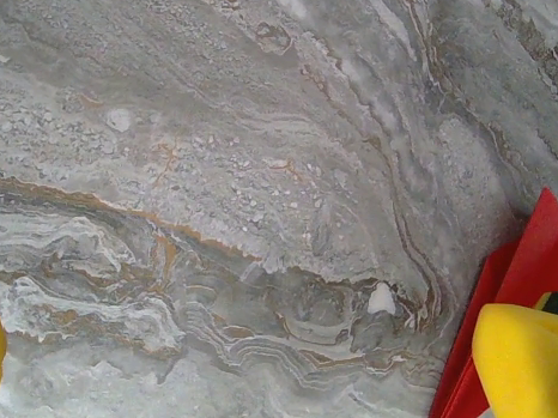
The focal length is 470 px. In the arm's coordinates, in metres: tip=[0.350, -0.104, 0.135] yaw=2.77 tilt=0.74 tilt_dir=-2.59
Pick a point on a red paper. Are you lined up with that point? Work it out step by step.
Red paper: pixel (531, 267)
Where the gripper would land if it went straight down: (101, 271)
Error right in the picture ≈ 0.283 m
Error up in the picture ≈ -0.013 m
Picture right, in the arm's axes = (cos(yaw), sin(yaw)) = (cos(2.77), sin(2.77)) = (-0.932, 0.363)
Picture up, in the arm's axes = (-sin(yaw), cos(yaw)) = (-0.363, -0.932)
Move = error right × picture right + error up × picture up = 0.283 × (-0.932, 0.363) + (-0.013) × (-0.363, -0.932) = (-0.259, 0.115) m
Goal = tip + move = (0.350, -0.104) + (-0.259, 0.115) = (0.091, 0.011) m
Length of the move = √((-0.259)² + 0.115²) = 0.283 m
Lined up (within 0.02 m)? 0.283 ≥ 0.02, so no
